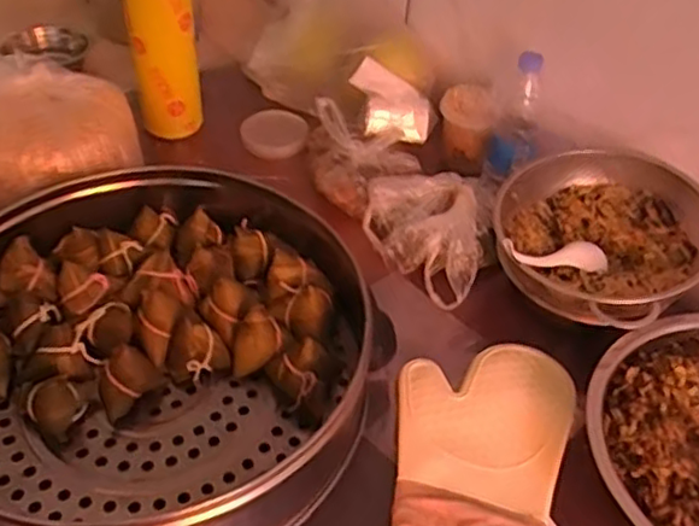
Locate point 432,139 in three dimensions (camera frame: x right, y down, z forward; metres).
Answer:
(0.120, -0.179, 1.079)

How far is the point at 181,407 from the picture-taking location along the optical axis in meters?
0.795

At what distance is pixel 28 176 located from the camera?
0.911 m

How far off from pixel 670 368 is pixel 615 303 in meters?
0.085

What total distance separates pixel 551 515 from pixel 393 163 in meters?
0.506

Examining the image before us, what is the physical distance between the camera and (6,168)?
891 millimetres

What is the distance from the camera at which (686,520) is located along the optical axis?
64.8cm

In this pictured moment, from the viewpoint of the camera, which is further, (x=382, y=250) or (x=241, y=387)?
(x=382, y=250)

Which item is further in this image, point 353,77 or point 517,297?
point 353,77

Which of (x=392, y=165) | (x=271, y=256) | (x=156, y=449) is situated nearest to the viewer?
(x=156, y=449)

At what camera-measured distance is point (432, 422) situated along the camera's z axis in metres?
0.774

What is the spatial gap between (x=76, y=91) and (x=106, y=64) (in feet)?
1.258

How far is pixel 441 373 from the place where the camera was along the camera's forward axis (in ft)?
2.690

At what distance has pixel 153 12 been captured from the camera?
1012 mm

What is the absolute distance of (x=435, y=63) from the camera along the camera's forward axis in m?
1.154

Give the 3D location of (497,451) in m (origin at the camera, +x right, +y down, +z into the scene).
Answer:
(0.149, 0.190, 0.749)

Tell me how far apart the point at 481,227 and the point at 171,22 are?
0.501m

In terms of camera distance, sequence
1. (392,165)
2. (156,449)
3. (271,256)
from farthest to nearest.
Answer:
(392,165)
(271,256)
(156,449)

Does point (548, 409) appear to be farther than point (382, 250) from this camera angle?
No

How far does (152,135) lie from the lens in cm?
113.9

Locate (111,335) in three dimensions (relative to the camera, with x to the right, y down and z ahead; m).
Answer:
(-0.262, 0.080, 0.819)

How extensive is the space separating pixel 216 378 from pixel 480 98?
552 millimetres

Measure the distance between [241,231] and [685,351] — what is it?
520 mm
